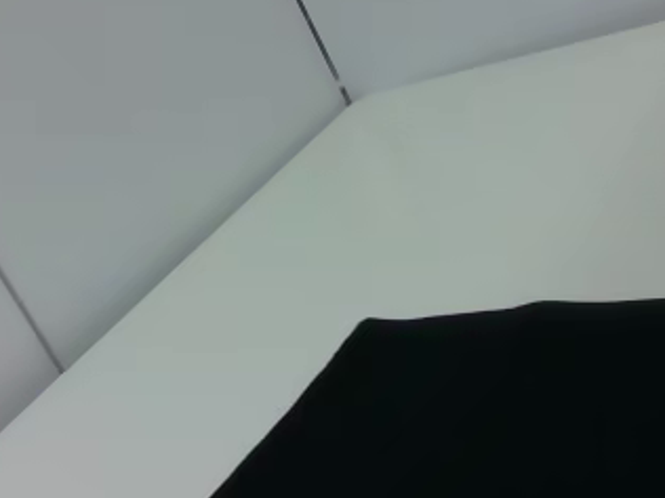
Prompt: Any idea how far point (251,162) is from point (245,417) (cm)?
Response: 40.2 centimetres

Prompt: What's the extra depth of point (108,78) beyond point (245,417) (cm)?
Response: 25.7 centimetres

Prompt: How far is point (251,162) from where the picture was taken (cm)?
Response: 108.9 centimetres

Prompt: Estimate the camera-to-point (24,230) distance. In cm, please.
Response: 92.6 centimetres

